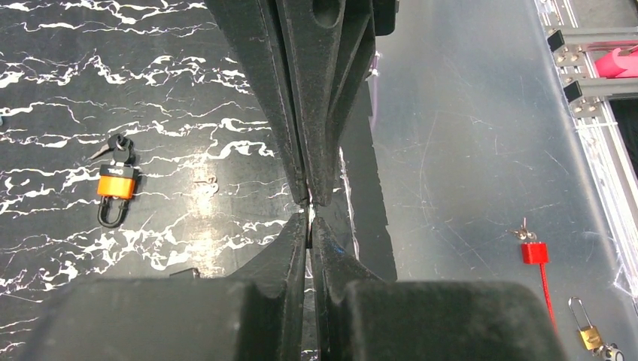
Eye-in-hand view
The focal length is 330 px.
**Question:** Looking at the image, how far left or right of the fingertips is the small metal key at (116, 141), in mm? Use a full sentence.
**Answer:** For the fingers to line up with the small metal key at (116, 141), the hand should shift 277 mm to the left.

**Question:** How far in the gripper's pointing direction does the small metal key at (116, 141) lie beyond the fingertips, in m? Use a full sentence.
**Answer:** The along-axis distance from the fingertips to the small metal key at (116, 141) works out to 0.257 m.

